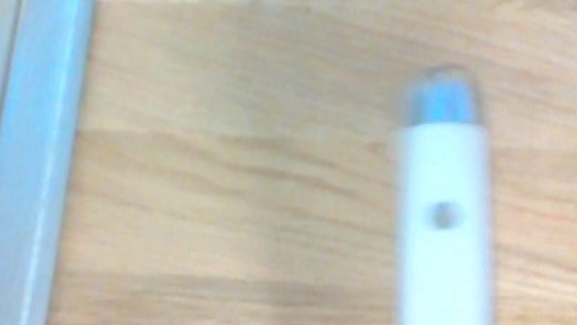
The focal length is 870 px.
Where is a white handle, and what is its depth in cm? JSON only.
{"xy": [444, 207], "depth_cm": 14.0}
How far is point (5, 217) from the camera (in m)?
0.294
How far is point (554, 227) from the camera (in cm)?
28.3
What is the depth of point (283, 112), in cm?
30.1
